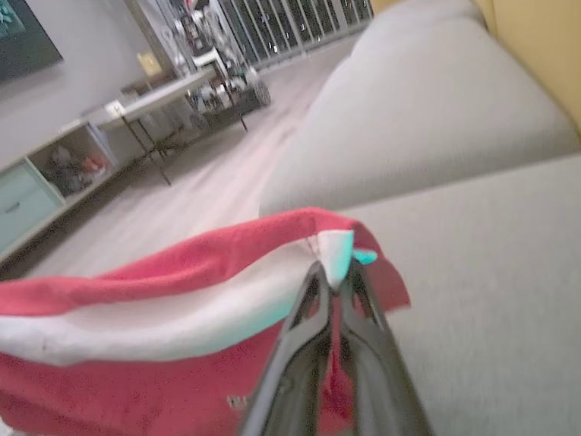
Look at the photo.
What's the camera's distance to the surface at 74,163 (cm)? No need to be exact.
268 cm
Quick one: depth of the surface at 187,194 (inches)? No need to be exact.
84 in
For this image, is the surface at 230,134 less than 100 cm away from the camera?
no
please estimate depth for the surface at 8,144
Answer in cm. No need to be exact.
249 cm
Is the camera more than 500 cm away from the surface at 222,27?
no
